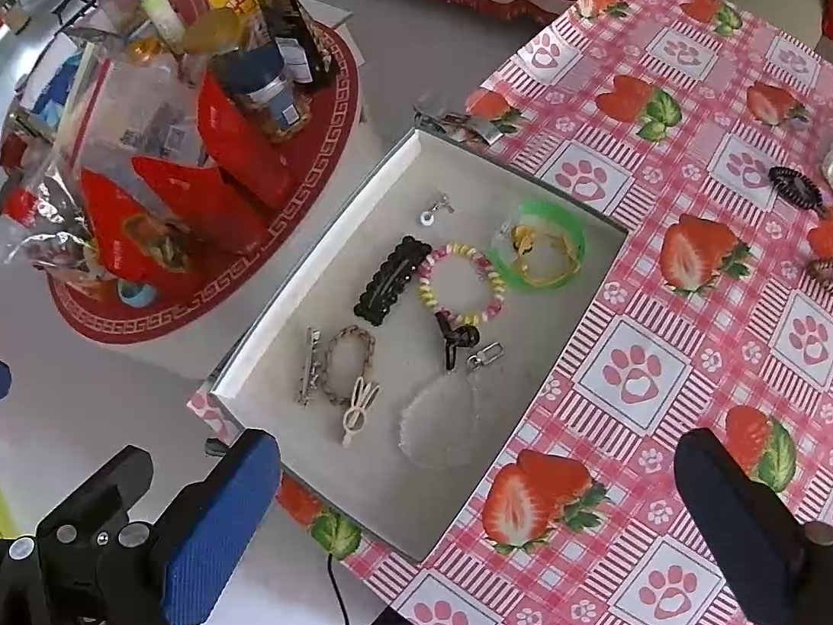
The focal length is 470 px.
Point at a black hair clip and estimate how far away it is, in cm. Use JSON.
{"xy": [380, 294], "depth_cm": 36.5}
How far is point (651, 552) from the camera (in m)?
0.30
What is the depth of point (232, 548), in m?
0.08
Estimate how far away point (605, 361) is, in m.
0.35
